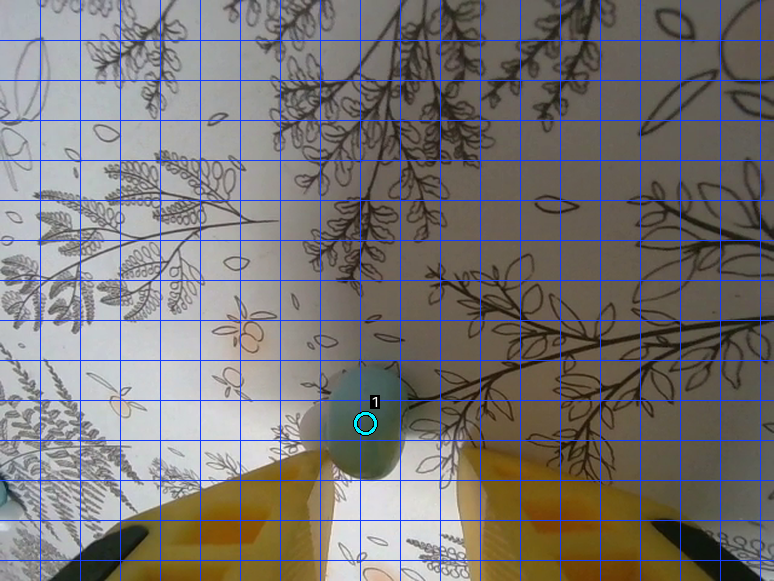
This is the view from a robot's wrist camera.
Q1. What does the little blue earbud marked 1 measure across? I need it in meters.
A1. Approx. 0.015 meters.

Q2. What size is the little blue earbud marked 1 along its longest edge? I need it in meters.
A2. Approx. 0.021 meters.

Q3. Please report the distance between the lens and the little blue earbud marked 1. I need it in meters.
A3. Approx. 0.085 meters.

